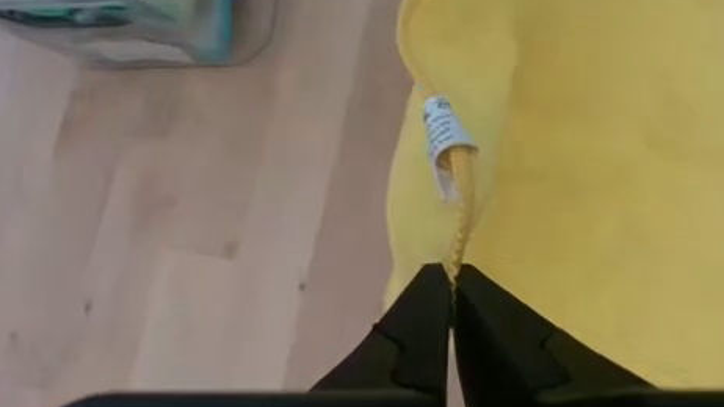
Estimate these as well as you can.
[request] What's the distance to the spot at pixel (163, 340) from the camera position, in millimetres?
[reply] 318 mm
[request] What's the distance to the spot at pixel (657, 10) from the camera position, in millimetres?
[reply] 290 mm
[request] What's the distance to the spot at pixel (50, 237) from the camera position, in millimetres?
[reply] 341 mm
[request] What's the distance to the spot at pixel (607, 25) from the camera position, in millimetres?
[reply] 294 mm
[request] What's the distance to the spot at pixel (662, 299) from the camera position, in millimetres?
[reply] 268 mm
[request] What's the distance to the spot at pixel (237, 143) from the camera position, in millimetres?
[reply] 327 mm
